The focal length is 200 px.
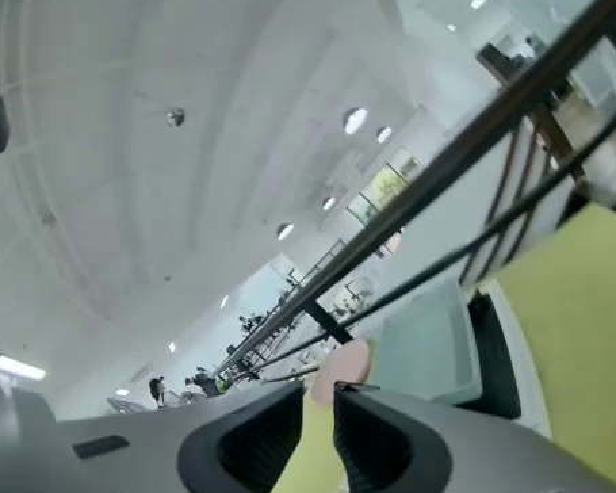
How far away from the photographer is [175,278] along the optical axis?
197.30 inches

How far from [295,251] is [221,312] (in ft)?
11.69

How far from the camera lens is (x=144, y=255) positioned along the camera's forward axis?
397.9cm

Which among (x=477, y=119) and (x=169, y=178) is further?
(x=169, y=178)

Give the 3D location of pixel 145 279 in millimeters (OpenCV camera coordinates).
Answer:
(-4240, 711, 4514)

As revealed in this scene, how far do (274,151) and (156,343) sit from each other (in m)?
5.90

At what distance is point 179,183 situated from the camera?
12.067 ft

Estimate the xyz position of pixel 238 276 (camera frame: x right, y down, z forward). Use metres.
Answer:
(-2.208, 0.930, 6.297)

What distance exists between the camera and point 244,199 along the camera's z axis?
6.19m

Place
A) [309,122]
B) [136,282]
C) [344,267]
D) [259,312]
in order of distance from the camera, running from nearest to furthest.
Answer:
[344,267] < [136,282] < [309,122] < [259,312]

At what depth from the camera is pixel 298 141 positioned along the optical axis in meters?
5.79

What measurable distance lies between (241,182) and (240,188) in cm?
23.4

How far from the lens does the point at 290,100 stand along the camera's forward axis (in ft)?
14.08

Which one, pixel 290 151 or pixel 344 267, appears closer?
pixel 344 267

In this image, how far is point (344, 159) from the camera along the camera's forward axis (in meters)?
7.22

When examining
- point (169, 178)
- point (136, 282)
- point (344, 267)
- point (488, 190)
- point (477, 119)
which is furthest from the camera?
point (136, 282)

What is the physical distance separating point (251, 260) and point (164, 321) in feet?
10.64

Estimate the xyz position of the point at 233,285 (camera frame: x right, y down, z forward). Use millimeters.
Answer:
(-2334, 1156, 6101)

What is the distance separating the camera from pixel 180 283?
16.636 feet

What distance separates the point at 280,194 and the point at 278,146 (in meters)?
1.94

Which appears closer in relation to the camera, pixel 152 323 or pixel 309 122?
pixel 152 323

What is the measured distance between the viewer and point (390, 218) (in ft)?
1.90

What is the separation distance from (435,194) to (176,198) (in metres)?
4.63
